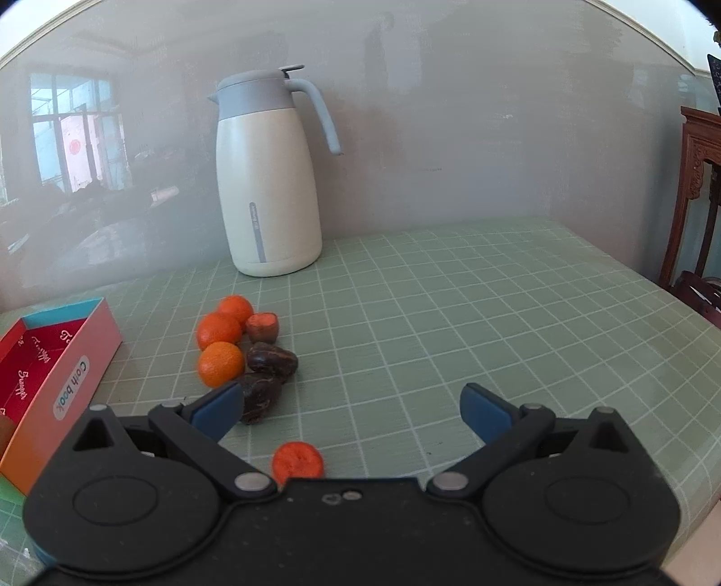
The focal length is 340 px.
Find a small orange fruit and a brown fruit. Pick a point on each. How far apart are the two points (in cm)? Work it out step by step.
Small orange fruit: pixel (221, 361), depth ≈ 23.4 cm
Brown fruit: pixel (269, 359), depth ≈ 23.3 cm
Difference in the image plane ≈ 3.8 cm
Depth difference = 23.4 − 23.3 = 0.1 cm
Distance = √(difference in the image plane² + depth difference²) = √(3.8² + 0.1²) = 3.8 cm
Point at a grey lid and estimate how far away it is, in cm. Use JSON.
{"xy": [259, 74], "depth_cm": 30.5}
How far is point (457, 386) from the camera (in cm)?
23.5
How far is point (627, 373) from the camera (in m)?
0.209
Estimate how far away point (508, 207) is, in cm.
55.5
